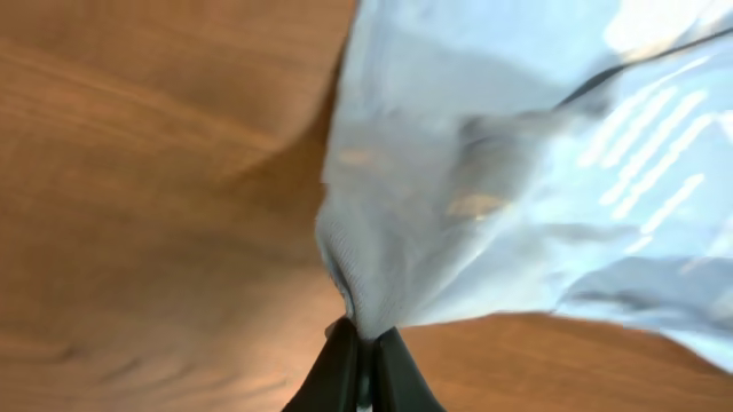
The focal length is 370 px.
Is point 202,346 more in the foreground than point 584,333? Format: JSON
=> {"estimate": true}
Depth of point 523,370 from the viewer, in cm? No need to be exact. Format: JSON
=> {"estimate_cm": 30}
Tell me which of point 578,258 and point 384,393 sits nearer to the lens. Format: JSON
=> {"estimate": "point 384,393"}
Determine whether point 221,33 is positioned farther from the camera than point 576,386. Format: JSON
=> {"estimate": false}
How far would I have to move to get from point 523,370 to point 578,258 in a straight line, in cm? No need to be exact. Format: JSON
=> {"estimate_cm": 10}
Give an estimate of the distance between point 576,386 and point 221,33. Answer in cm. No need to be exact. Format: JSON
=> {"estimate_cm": 38}
